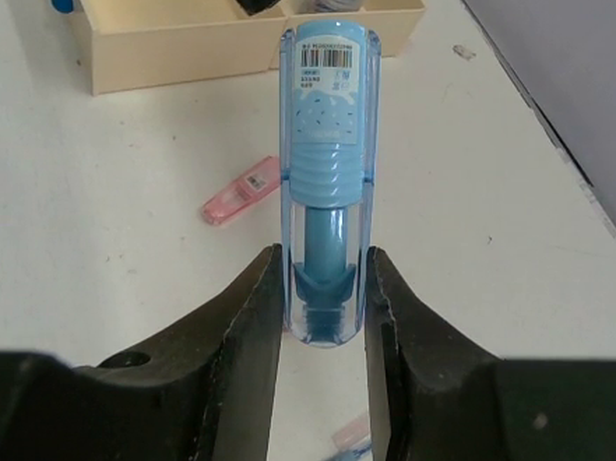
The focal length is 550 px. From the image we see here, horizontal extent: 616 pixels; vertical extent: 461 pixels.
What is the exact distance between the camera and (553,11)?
2.095 feet

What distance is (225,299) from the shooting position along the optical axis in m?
0.11

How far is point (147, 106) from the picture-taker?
0.48 metres

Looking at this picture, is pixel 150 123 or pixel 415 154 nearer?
pixel 150 123

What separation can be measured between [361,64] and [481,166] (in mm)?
473

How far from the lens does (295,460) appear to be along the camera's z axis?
0.38 m

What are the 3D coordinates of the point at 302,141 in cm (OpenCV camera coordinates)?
(-0.1, -2.2, 13.6)

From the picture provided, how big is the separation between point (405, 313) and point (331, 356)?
0.33 metres

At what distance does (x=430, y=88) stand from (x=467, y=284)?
9.44 inches

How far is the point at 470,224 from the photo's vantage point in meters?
0.53

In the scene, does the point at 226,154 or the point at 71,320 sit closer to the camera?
the point at 71,320

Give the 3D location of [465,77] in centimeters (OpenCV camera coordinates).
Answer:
(19.1, -18.4, 63.9)

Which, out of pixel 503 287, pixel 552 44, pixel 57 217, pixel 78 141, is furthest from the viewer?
pixel 552 44

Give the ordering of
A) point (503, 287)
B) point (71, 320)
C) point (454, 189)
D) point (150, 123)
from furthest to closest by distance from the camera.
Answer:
point (454, 189) → point (503, 287) → point (150, 123) → point (71, 320)

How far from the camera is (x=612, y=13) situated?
57.6 centimetres

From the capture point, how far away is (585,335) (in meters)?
0.51

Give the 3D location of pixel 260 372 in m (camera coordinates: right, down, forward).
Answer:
(-0.009, 0.027, 0.106)

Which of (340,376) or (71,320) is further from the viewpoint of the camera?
(340,376)

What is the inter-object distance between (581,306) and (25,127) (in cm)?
52.1

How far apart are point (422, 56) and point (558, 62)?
17.7 centimetres

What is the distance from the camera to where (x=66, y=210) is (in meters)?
0.41

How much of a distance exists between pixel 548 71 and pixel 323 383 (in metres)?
0.50

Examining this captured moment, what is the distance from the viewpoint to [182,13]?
0.54 metres
